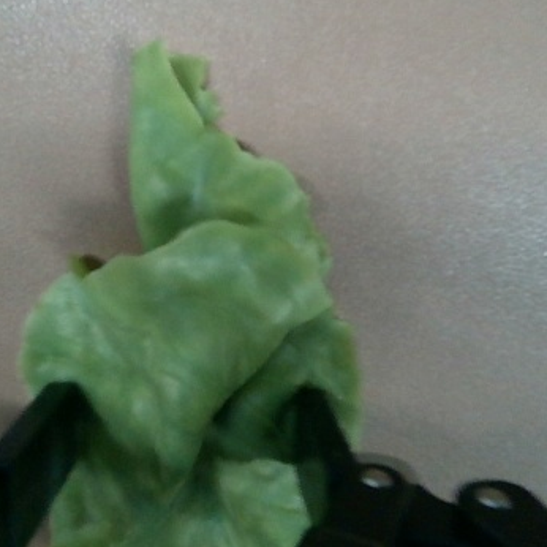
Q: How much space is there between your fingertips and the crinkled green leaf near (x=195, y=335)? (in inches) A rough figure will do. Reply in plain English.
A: Looks like 2 inches.
